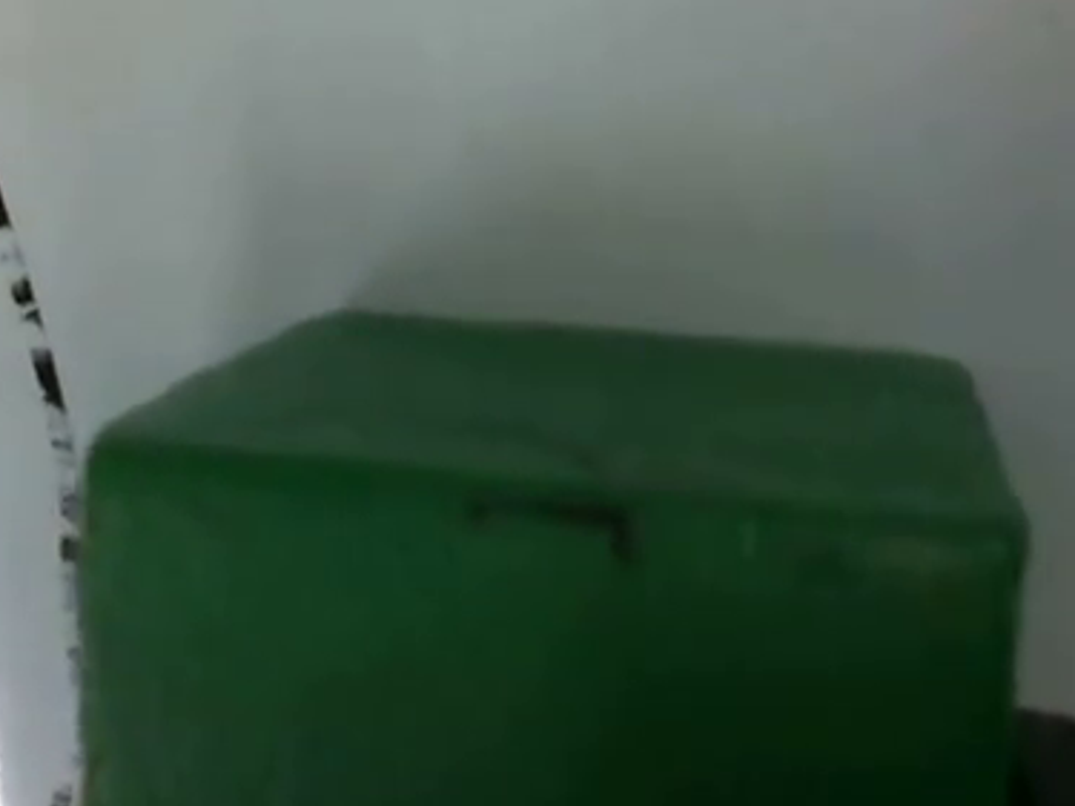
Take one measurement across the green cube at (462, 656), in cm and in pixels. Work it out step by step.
Physical span ~ 4.9 cm
Opposite edges: (87, 656), (1013, 656)
Apparent span = 1013 - 87 = 926 px
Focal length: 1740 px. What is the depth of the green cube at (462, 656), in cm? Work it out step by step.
Depth = focal length * physical span / apparent span = 1740 * 4.9 / 926 = 9.2 cm
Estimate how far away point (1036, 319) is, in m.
0.129
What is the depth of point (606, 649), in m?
0.091
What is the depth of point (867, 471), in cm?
9.5
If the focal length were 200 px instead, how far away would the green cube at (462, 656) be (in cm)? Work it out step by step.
Depth = focal length * physical span / apparent span = 200 * 4.9 / 926 = 1.1 cm
